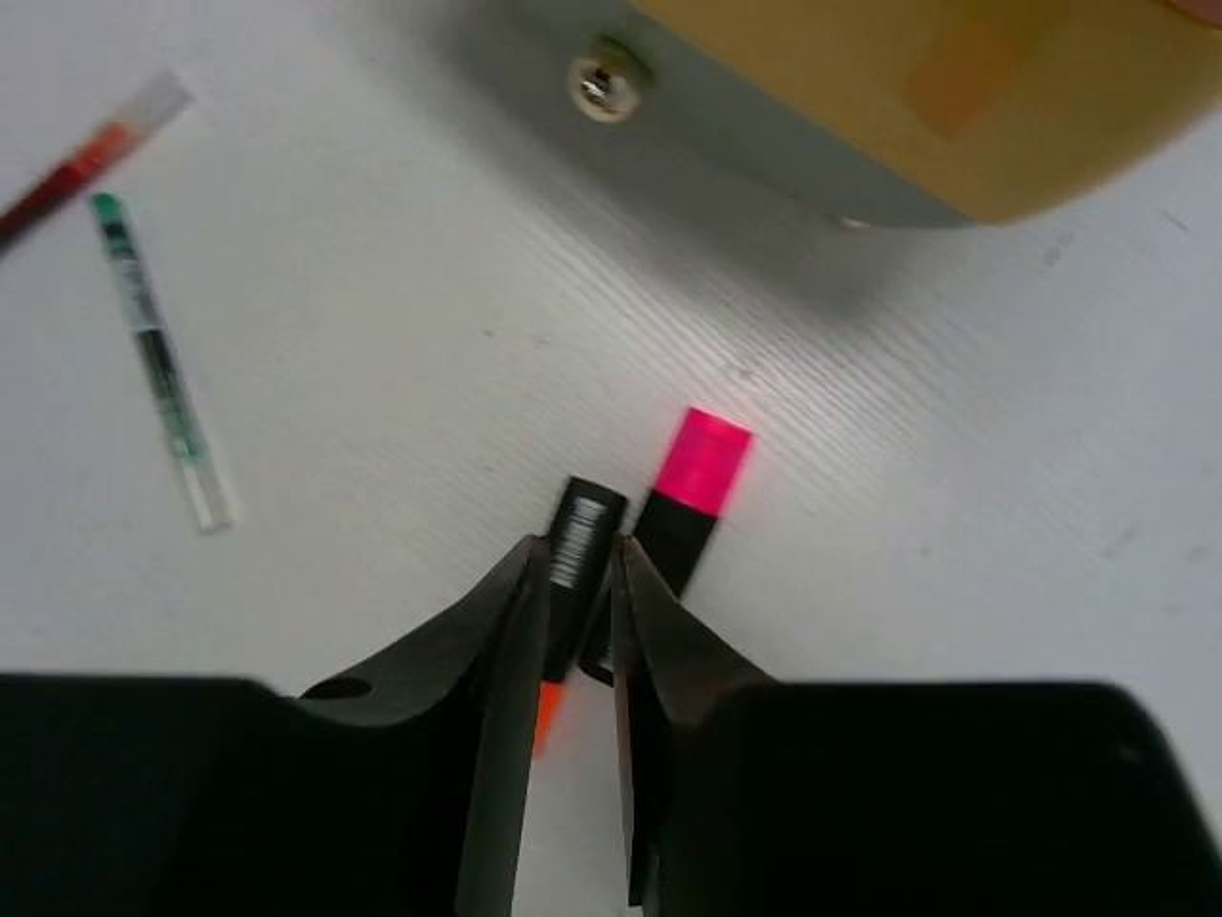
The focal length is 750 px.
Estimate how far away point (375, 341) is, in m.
0.290
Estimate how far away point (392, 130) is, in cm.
28.5
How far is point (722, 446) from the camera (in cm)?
26.2
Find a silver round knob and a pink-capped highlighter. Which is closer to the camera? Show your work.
Silver round knob: pixel (608, 77), depth ≈ 21.2 cm
Pink-capped highlighter: pixel (694, 486), depth ≈ 26.2 cm
Compare the depths: 21.2 < 26.2
Answer: silver round knob
